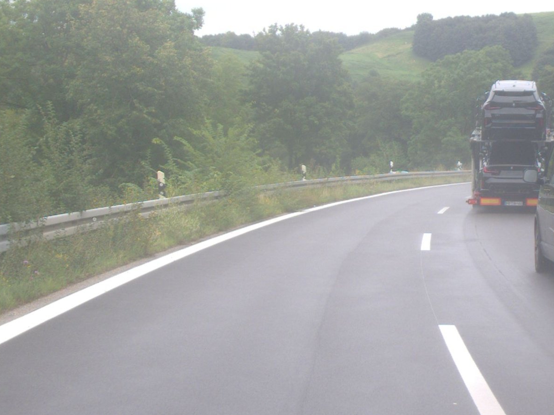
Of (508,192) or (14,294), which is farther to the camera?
(508,192)

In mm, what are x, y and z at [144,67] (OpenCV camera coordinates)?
(-4553, -4802, 54819)

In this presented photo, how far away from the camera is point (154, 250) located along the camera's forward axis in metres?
23.6

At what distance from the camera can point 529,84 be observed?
43.3 metres

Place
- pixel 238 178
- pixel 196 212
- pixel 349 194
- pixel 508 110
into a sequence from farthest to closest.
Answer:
pixel 349 194
pixel 508 110
pixel 238 178
pixel 196 212

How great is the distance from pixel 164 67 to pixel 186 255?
32.9m

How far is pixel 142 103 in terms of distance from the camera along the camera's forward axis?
5504cm

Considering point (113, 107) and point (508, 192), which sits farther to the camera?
point (113, 107)

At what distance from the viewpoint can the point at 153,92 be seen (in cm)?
5471

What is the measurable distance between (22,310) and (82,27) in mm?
50404

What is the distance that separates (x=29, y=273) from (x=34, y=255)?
29cm

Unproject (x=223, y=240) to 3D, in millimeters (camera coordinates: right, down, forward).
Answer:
(-902, 553, 27020)

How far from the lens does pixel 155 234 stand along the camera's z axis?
23928 millimetres

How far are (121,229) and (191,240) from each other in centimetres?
449

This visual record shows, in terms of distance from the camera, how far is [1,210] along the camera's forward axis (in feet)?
56.8

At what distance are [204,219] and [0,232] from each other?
11.3 metres

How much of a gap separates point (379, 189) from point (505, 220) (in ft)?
55.5

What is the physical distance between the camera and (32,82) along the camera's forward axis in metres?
64.9

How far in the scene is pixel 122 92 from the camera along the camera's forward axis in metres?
55.8

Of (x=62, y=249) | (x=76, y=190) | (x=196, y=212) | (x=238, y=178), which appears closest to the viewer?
(x=62, y=249)

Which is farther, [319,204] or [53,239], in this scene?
[319,204]

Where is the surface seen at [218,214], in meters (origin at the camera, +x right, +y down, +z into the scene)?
(-1.08, 0.13, 29.57)

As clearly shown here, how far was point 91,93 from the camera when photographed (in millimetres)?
61865
